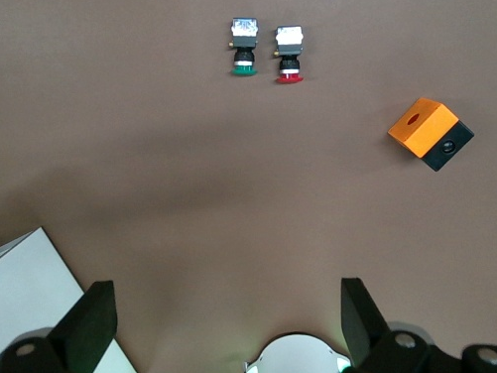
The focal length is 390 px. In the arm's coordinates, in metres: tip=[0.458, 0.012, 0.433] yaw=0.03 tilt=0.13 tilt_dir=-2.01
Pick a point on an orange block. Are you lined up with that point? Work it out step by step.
Orange block: pixel (425, 124)
Where the gripper would land: (260, 119)
Gap right in the picture ~ 0.221 m
Gap up in the picture ~ 0.003 m
Picture right, in the arm's axes = (cos(yaw), sin(yaw)) = (cos(0.03), sin(0.03)) = (1.000, 0.030)
Picture up, in the arm's axes = (-sin(yaw), cos(yaw)) = (-0.030, 1.000)
Move = gap right * picture right + gap up * picture up = 0.221 * (1.000, 0.030) + 0.003 * (-0.030, 1.000) = (0.221, 0.010) m
Goal = tip + move = (0.458, 0.012) + (0.221, 0.010) = (0.679, 0.022) m
Distance to move = sqrt(0.221**2 + 0.010**2) = 0.221 m
Lined up (within 0.02 m)? 0.221 >= 0.02, so no
